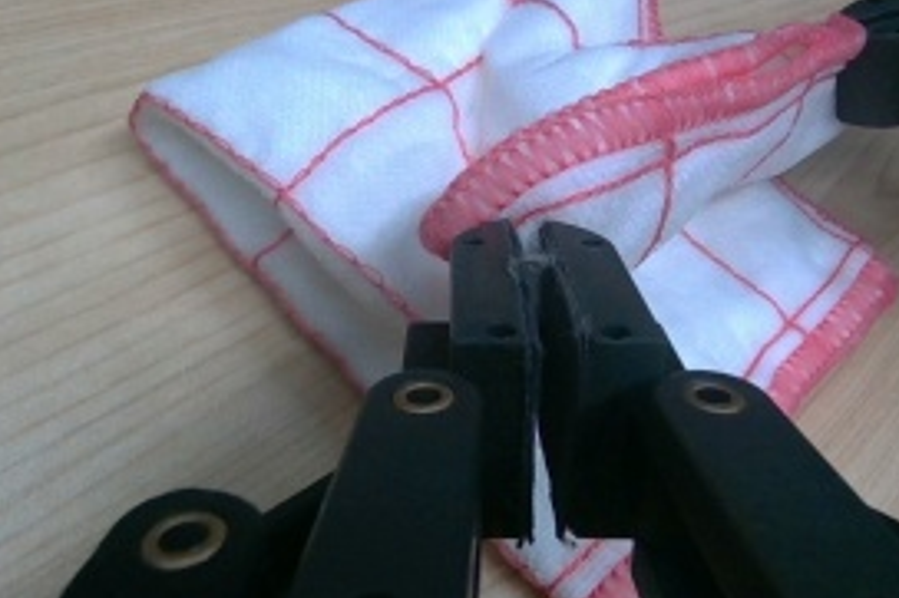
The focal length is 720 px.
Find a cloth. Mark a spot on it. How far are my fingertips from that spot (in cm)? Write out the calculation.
Where the fingertips would meet: at (520, 309), depth: about 11.4 cm
Cloth: at (490, 94), depth: about 15.7 cm
Ahead = object depth - fingertip depth = 15.7 - 11.4 = 4.3 cm
Right of the fingertips: about -0.3 cm
Down from the fingertips: about -4.4 cm
Straight-line distance = sqrt(ahead^2 + right^2 + down^2) = sqrt(4.3^2 + (-0.3)^2 + (-4.4)^2) = 6.2 cm
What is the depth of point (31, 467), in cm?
11.3
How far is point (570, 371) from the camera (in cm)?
7.9
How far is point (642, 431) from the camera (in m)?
0.073
